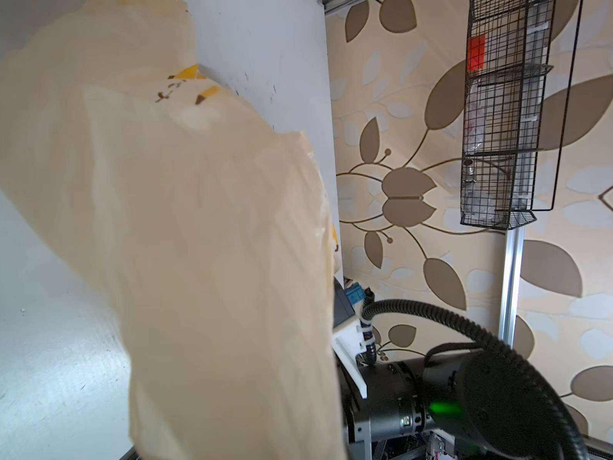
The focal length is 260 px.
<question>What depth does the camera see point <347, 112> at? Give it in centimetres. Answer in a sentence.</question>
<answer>Measured from the camera, point <347, 112> is 70.8 centimetres away.</answer>
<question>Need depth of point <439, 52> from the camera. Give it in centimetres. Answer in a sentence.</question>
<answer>Point <439, 52> appears at a camera distance of 56.3 centimetres.</answer>
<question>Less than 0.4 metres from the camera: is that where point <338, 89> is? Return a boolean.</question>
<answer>False</answer>
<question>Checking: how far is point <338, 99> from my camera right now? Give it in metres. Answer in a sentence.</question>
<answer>In this image, the depth of point <338, 99> is roughly 0.713 metres.</answer>
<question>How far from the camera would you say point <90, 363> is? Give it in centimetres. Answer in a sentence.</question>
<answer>In camera coordinates, point <90, 363> has a depth of 27.2 centimetres.</answer>
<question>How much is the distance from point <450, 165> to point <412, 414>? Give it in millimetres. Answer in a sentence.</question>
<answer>The 3D distance between point <450, 165> and point <412, 414> comes to 545 millimetres.</answer>
